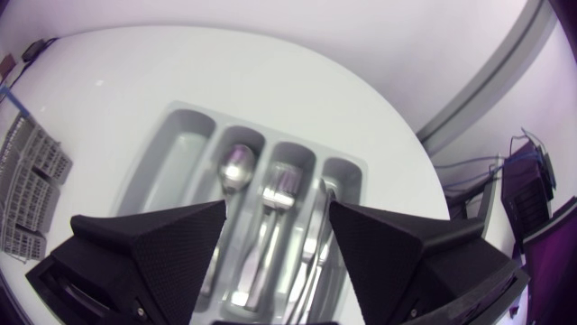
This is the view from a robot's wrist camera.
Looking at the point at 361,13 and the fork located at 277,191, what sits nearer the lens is the fork located at 277,191.
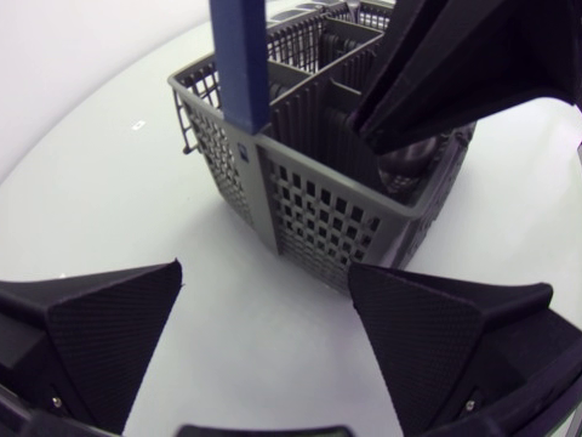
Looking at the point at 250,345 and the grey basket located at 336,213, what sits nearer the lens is the grey basket located at 336,213.
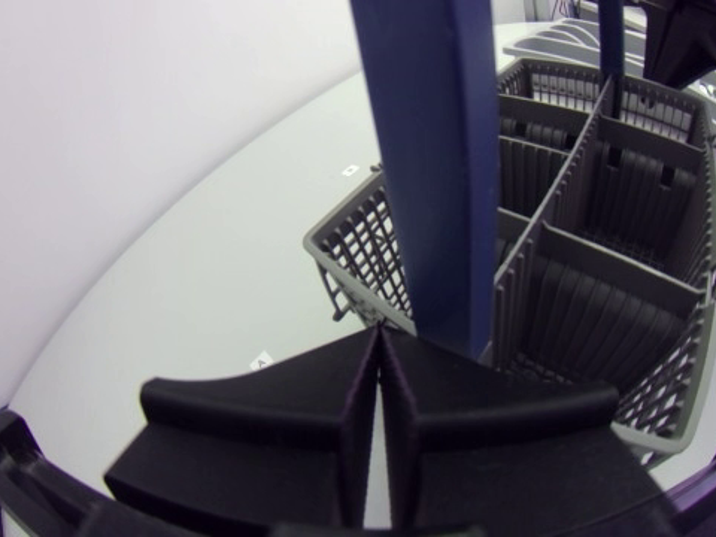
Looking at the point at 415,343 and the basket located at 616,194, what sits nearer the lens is the point at 415,343.
